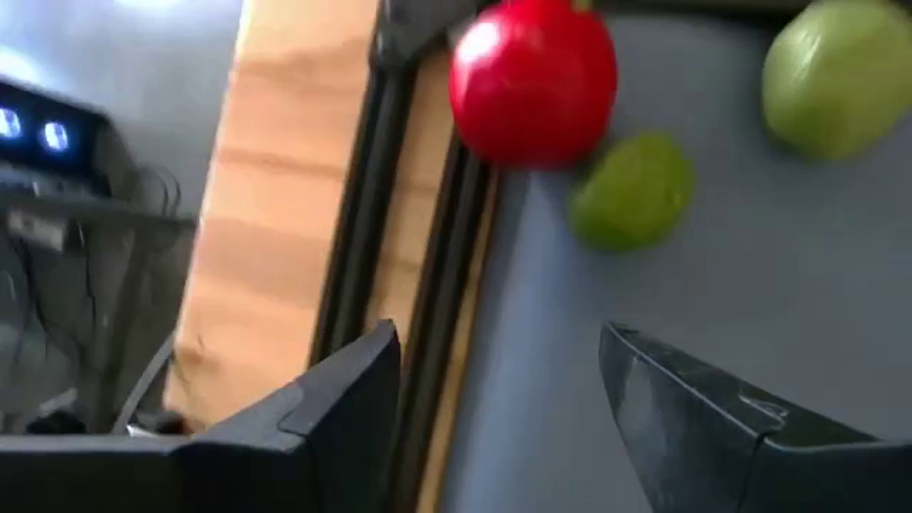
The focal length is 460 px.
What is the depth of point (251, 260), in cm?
29.2
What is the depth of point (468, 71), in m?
0.18
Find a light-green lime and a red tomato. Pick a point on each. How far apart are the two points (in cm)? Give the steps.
Light-green lime: pixel (629, 204), depth ≈ 17.3 cm
Red tomato: pixel (533, 73), depth ≈ 16.7 cm
Offset across the image ≈ 6.0 cm
Depth offset = 17.3 - 16.7 = 0.6 cm
Straight-line distance = √(offset across the image² + depth offset²) = √(6.0² + 0.6²) = 6.0 cm
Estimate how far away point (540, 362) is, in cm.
23.2
